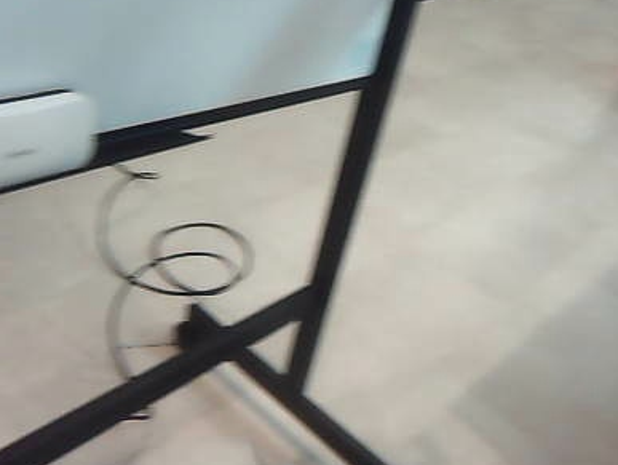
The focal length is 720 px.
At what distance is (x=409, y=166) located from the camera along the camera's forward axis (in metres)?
2.141

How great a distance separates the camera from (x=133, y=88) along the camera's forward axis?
62.6 centimetres

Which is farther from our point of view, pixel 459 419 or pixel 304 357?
pixel 459 419

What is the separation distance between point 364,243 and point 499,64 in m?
1.616

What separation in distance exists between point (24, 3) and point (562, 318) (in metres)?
1.437

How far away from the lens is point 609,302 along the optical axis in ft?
5.732

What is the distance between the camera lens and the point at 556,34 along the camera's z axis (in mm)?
3570

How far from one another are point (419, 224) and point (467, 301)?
305 mm

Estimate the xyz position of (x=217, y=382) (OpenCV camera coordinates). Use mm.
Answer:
(-162, 271, 1337)

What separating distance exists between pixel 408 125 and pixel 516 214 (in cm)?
54.0

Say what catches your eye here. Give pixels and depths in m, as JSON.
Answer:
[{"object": "floor", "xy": [189, 266], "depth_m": 1.589}]

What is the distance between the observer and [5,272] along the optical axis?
1.480 m

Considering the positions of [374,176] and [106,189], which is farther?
[374,176]

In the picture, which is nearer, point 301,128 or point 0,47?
point 0,47

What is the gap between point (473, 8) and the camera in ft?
11.932

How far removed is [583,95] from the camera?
2.943 metres

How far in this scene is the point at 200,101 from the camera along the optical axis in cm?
69.1

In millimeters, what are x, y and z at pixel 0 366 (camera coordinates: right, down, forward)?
(-515, 225, 1292)
